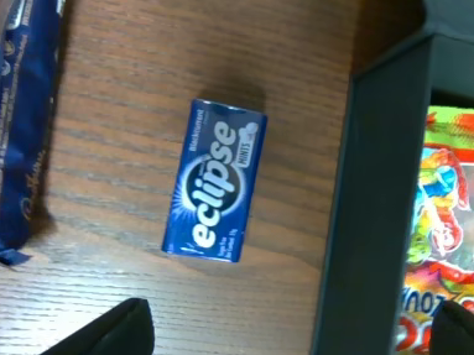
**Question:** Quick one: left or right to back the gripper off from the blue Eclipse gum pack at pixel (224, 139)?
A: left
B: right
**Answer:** B

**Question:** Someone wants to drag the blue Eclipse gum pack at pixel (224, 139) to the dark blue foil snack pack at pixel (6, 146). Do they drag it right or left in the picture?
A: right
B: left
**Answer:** B

